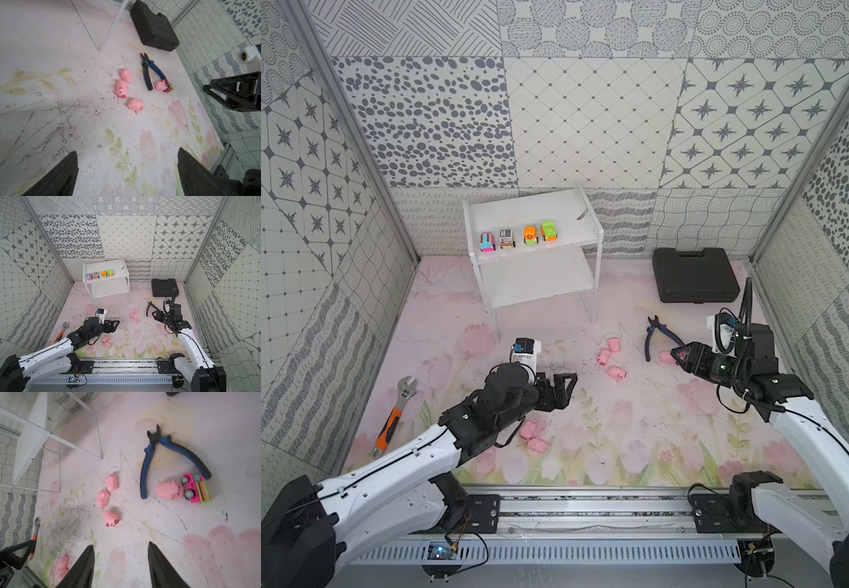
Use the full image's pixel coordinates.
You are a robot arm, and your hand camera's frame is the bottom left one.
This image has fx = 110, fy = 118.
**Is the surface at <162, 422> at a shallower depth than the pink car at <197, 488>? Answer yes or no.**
No.

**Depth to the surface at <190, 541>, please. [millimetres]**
196 millimetres.

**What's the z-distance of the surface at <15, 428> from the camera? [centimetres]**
57.9 centimetres.

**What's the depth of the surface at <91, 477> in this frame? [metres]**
0.366 metres.

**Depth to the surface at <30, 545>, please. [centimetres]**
26.6 centimetres.

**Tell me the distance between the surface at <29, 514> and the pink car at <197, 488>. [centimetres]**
87.2 centimetres.

